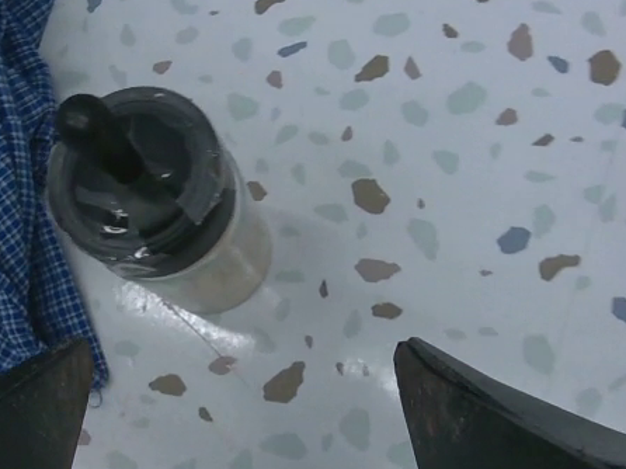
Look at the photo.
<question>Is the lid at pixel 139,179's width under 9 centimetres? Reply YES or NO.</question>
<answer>YES</answer>
